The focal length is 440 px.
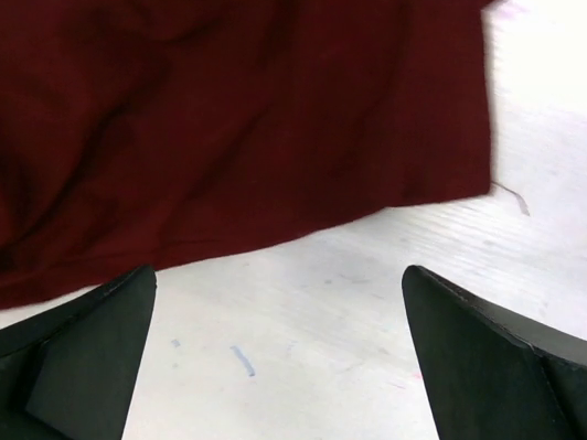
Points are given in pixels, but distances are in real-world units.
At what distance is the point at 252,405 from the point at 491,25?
9.70 inches

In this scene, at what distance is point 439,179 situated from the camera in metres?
0.199

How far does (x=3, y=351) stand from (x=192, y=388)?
0.224 m

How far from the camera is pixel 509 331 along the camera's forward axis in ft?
0.291

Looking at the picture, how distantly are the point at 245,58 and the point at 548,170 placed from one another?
0.469 ft

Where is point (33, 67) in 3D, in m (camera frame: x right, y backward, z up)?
(-0.105, -0.171, 0.061)

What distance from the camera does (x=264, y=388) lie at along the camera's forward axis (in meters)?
0.270

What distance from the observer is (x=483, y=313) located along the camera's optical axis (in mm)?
100

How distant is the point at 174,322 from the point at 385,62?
18.8 centimetres

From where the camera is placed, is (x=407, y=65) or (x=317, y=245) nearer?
(x=407, y=65)

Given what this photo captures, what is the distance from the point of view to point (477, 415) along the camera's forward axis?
0.312 feet

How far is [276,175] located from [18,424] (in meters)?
0.149

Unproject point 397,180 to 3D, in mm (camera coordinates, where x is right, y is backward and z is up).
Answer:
(48, -201, 18)

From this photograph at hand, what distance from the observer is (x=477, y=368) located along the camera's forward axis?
0.095 metres

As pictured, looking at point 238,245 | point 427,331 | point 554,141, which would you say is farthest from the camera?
point 238,245

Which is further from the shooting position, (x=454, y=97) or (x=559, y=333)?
(x=454, y=97)

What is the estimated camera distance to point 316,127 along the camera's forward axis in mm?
196

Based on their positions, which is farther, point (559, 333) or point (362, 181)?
point (362, 181)

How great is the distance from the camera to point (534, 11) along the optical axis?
0.176 metres

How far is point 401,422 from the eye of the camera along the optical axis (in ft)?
0.857

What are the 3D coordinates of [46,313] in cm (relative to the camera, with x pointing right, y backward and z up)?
(-5.7, -9.8, -2.2)

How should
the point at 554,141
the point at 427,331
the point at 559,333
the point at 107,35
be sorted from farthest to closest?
the point at 554,141, the point at 107,35, the point at 427,331, the point at 559,333

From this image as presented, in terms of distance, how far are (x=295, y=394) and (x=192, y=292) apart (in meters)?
0.090
